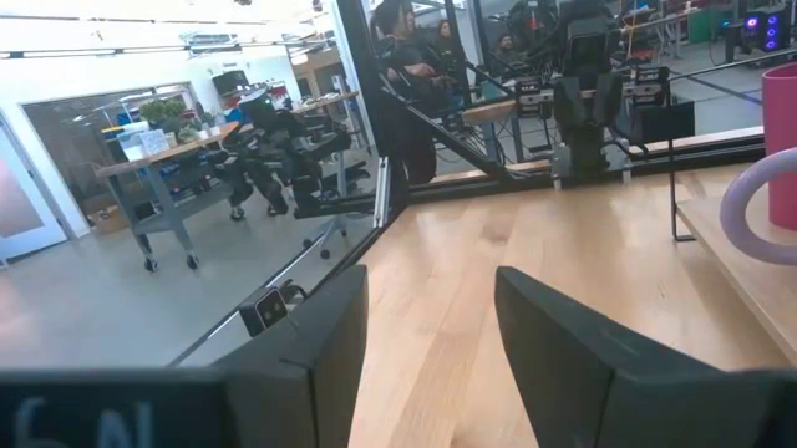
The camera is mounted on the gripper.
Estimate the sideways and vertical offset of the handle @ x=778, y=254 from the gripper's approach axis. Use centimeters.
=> It's 27.1 cm to the right and 6.9 cm down in the gripper's frame.
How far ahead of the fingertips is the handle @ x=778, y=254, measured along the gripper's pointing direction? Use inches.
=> Approx. 6.8 in.
